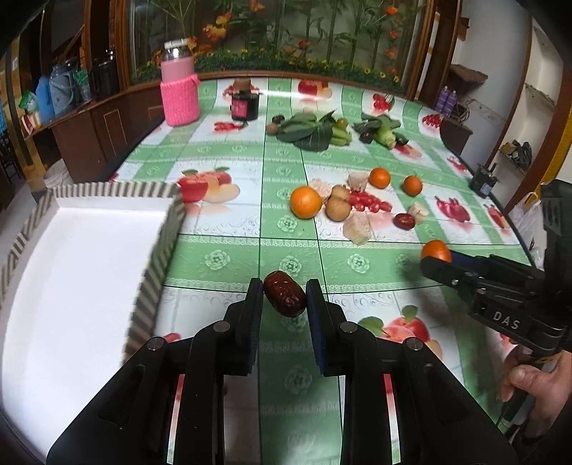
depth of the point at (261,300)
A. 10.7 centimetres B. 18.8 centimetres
A
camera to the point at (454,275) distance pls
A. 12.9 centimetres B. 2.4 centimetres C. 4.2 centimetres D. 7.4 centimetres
A
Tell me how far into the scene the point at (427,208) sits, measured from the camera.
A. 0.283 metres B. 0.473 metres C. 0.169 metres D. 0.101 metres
A
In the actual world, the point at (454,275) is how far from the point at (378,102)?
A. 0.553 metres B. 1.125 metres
A
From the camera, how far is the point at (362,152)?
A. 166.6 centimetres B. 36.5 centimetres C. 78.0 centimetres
B
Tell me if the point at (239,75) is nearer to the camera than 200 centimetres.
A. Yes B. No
A
